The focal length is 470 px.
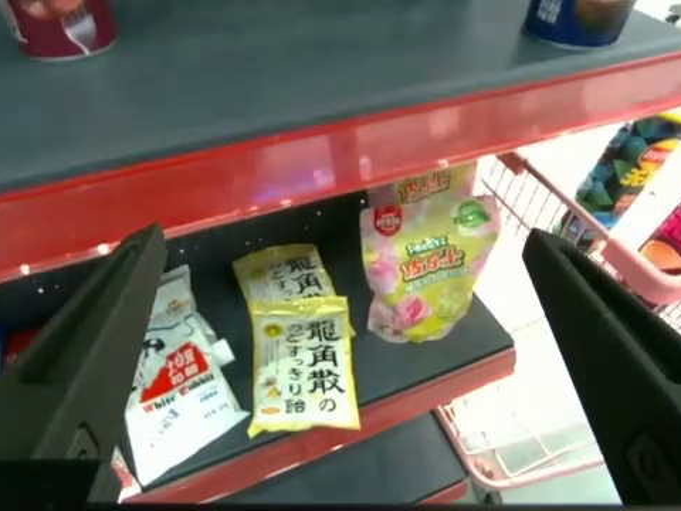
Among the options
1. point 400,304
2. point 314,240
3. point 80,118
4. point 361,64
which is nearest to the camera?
point 80,118

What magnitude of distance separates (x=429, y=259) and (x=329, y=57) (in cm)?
31.2

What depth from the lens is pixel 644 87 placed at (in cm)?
33.9

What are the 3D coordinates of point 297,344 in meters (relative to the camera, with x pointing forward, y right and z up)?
(0.597, -0.058, -0.115)

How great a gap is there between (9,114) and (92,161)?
0.266 feet

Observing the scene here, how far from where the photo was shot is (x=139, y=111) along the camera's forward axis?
0.839ft

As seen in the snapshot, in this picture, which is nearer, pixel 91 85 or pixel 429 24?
pixel 91 85

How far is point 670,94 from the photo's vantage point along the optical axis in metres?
0.353

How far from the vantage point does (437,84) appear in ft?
0.937

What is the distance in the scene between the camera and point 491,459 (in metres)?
0.915

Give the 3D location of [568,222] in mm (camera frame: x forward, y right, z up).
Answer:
(632, 297, 43)

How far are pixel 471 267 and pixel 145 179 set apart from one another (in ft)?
1.466

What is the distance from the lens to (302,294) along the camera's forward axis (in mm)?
658

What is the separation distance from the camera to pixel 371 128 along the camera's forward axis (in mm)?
267

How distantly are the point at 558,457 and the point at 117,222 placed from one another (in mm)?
1069

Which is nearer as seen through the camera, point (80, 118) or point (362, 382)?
point (80, 118)

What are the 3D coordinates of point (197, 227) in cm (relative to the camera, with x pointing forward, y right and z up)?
(24.7, -7.8, 1.5)

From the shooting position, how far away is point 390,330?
0.624 m

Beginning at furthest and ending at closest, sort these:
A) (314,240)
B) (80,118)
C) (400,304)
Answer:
(314,240) → (400,304) → (80,118)

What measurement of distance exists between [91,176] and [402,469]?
848 mm

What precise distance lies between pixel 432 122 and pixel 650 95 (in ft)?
0.590

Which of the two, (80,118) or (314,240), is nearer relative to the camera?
(80,118)

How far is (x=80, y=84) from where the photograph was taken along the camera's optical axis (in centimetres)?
27.9
